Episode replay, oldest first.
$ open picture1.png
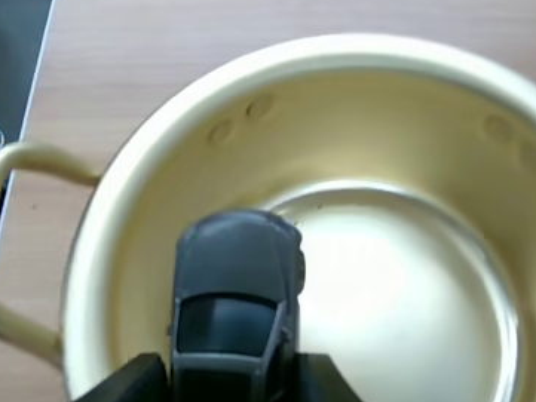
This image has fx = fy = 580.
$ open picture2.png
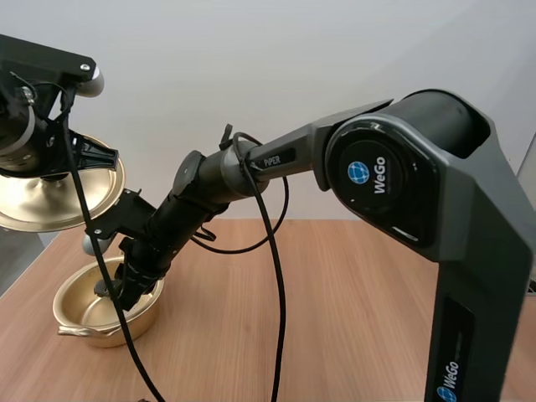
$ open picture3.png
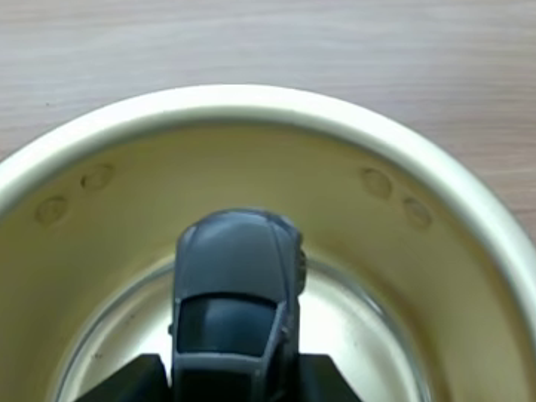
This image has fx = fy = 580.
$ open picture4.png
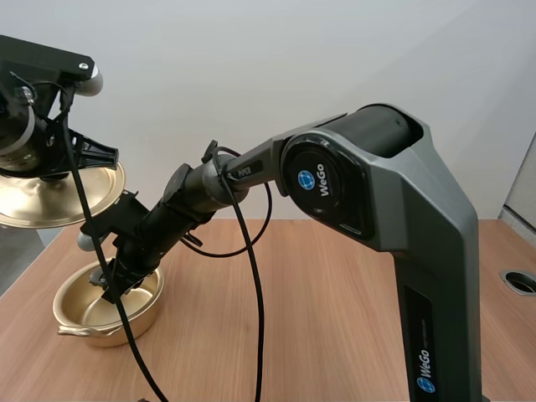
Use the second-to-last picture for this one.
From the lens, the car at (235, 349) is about 103mm away.
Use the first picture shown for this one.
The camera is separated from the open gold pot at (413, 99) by 198mm.
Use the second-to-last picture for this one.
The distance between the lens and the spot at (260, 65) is 260mm.
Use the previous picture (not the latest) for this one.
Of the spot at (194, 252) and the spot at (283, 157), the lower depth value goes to the spot at (194, 252).
